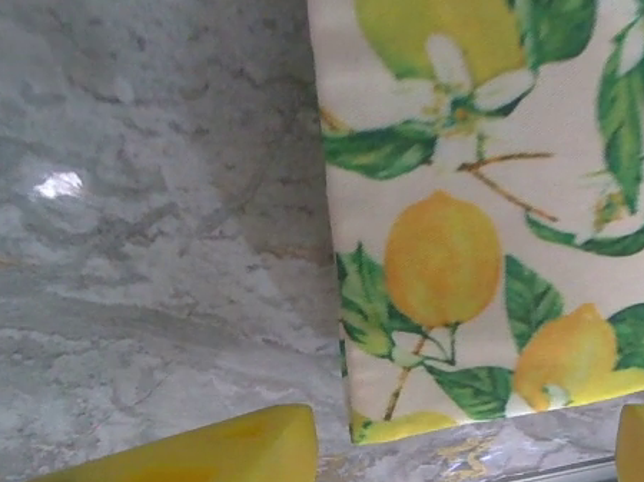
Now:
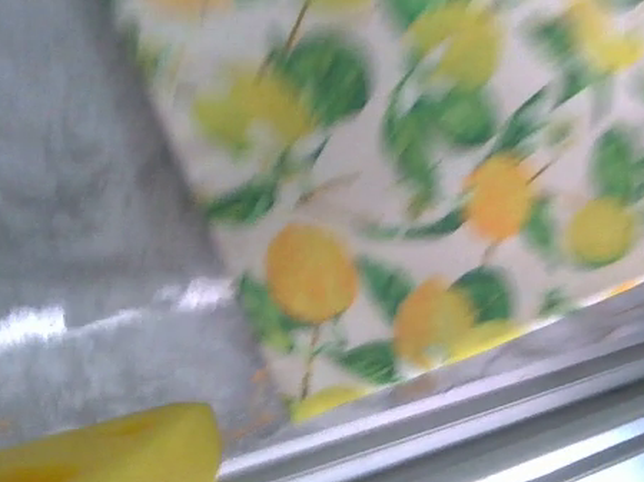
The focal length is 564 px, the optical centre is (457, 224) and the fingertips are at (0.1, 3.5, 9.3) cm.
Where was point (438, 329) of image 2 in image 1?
[571, 367]
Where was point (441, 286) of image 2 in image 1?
[596, 317]
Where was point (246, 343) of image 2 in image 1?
[336, 340]
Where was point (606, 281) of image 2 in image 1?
out of view
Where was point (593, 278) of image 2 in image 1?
out of view
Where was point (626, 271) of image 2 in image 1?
out of view
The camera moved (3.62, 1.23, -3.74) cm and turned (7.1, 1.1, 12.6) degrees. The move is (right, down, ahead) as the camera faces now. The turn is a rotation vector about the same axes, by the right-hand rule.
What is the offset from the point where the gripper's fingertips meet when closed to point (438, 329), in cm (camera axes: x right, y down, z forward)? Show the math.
Match in image 1: (571, 367)
Lens distortion: small
Without the rotation = (571, 367) rotated by (-7.1, -1.1, -12.6) degrees = (601, 414)
Parallax in x = 601 - 438 = 163 px
Pixels from centre = 601 - 457 = 144 px
Depth = (focal length · move right - pixels from centre · move ahead) / parallax = (564 · 3.62 - 144 · (-3.74)) / 163 = (2041.68 - (-538.56)) / 163 = 2580.24 / 163 = 15.8 cm
Right of the camera = (x - centre x) · depth / focal length = (438 - 457) · 15.8 / 564 = -0.5 cm
Down from the camera = (y - centre y) · depth / focal length = (329 - 224) · 15.8 / 564 = 2.9 cm
Offset = (right, down, depth) - fingertips = (-0.5, 2.9, 15.8) - (0.1, 3.5, 9.3) = (-0.6, -0.6, 6.5) cm
Between the fingers? no
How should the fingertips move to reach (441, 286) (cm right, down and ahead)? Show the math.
Match in image 1: (596, 317)
Lens distortion: small
Without the rotation = (596, 317) rotated by (-7.1, -1.1, -12.6) degrees = (613, 357)
Parallax in x = 613 - 441 = 172 px
Pixels from centre = 613 - 457 = 156 px
Depth = (focal length · move right - pixels from centre · move ahead) / parallax = (564 · 3.62 - 156 · (-3.74)) / 172 = (2041.68 - (-583.44)) / 172 = 2625.12 / 172 = 15.3 cm
Right of the camera = (x - centre x) · depth / focal length = (441 - 457) · 15.3 / 564 = -0.4 cm
Down from the camera = (y - centre y) · depth / focal length = (286 - 224) · 15.3 / 564 = 1.7 cm
Offset = (right, down, depth) - fingertips = (-0.4, 1.7, 15.3) - (0.1, 3.5, 9.3) = (-0.5, -1.8, 6.0) cm
Between the fingers? no
